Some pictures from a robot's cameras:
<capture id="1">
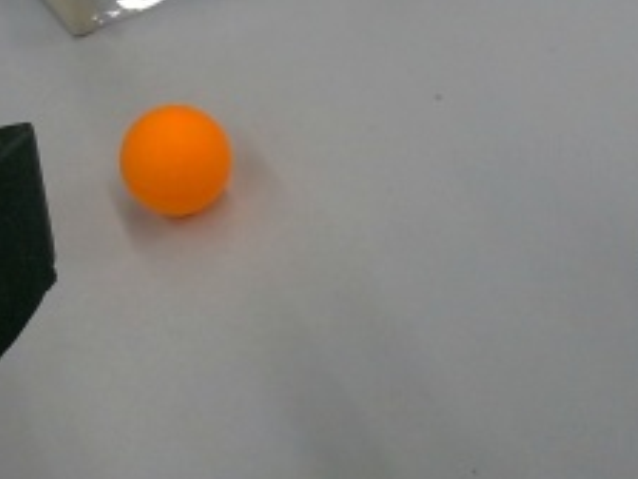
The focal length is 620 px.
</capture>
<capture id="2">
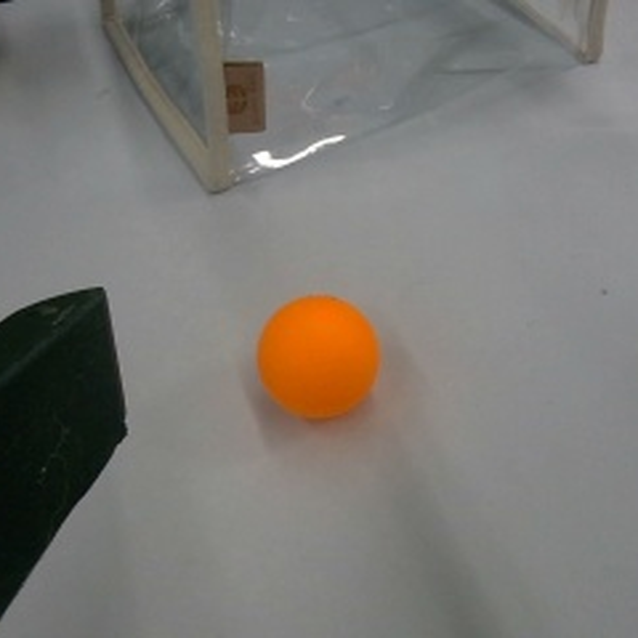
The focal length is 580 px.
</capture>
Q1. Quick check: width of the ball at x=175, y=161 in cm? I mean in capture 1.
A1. Roughly 3.9 centimetres.

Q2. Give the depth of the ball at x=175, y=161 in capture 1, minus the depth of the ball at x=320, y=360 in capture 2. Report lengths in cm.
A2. 3.6 centimetres.

